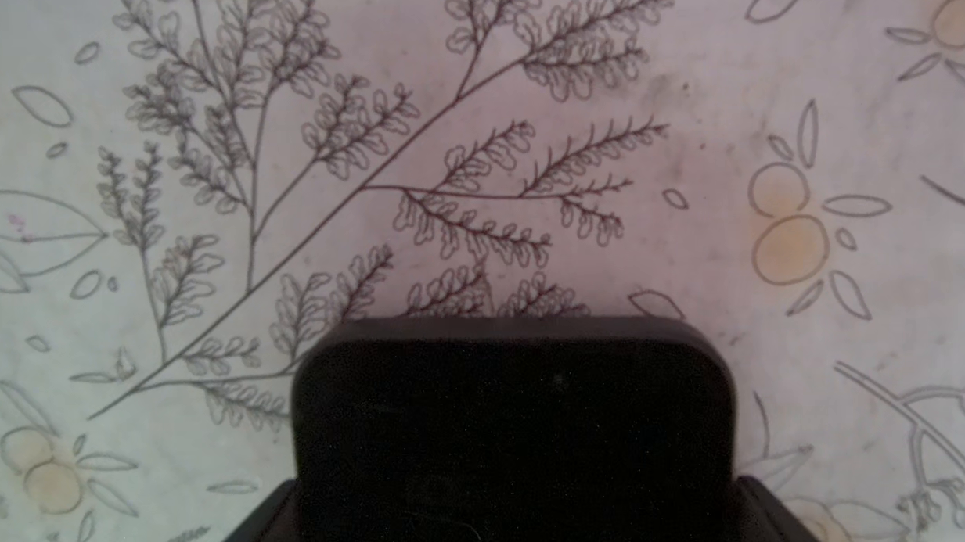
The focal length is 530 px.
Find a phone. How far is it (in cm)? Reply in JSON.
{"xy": [514, 454], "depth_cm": 8.4}
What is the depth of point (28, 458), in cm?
9.7
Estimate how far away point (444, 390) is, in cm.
8.2
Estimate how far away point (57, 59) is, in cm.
8.6
